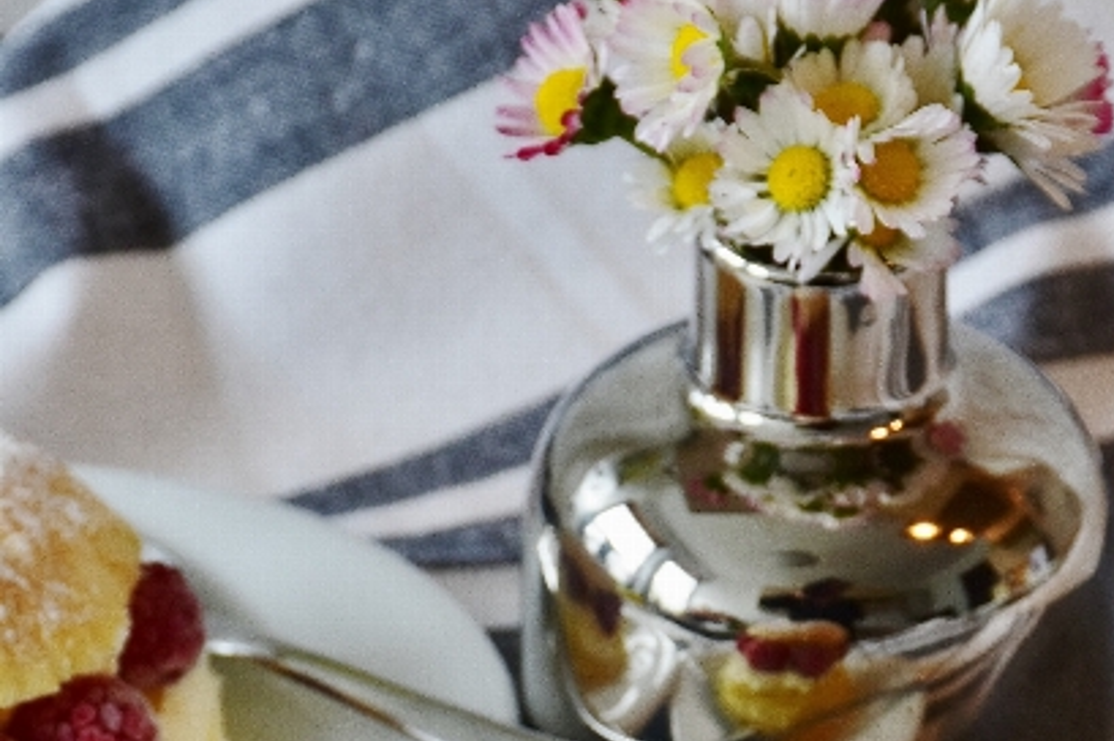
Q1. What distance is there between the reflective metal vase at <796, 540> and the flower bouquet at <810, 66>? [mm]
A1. 61 mm or so.

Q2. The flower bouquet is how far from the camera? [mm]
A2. Around 448 mm.

